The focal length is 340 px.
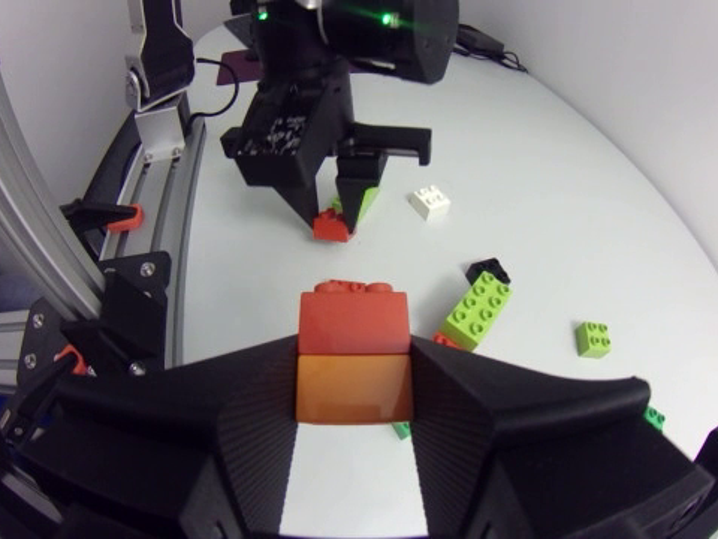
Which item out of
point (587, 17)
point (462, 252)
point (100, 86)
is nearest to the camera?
point (462, 252)

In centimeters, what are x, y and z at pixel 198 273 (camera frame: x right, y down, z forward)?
(-15.4, 0.5, 30.2)

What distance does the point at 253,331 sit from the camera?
0.273m

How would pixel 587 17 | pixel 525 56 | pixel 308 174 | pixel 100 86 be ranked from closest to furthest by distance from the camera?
pixel 308 174, pixel 587 17, pixel 525 56, pixel 100 86

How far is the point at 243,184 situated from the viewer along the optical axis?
382mm

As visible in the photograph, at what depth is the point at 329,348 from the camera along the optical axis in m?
0.097

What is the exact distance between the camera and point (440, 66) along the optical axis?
151mm

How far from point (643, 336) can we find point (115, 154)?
7.707 ft

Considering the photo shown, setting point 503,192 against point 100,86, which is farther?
point 100,86

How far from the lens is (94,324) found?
0.158m

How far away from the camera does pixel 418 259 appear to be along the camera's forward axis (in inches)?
13.22

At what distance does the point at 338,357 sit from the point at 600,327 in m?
0.309

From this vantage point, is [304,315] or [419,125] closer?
[304,315]

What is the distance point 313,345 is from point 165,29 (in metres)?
0.381

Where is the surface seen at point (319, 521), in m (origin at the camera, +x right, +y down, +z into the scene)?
(-0.027, 0.175, 0.187)

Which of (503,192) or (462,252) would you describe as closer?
(462,252)

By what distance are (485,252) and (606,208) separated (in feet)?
0.931

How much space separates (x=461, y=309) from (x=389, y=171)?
23.6cm

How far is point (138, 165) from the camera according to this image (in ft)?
1.098

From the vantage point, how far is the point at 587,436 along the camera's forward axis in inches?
1.47

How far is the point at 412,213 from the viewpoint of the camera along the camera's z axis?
0.376 metres

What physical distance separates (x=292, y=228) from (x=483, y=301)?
0.664 feet

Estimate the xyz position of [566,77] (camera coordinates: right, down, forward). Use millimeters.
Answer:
(581, -528, 708)
